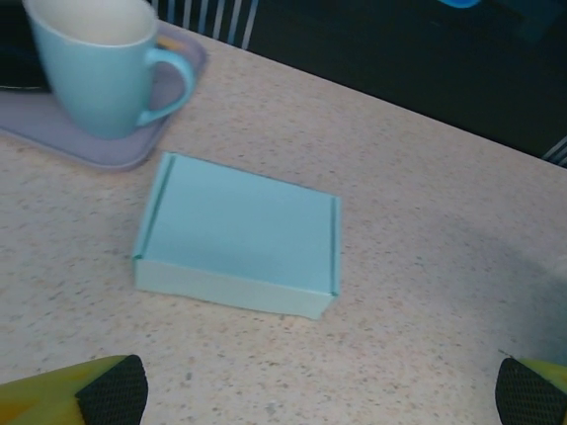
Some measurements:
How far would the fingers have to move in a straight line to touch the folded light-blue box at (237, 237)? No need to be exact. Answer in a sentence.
The gap from the gripper tips to the folded light-blue box is around 21 cm.
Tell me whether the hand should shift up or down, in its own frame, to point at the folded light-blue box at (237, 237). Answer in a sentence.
To aim directly at the folded light-blue box at (237, 237), the end effector must shift, in its own frame, down.
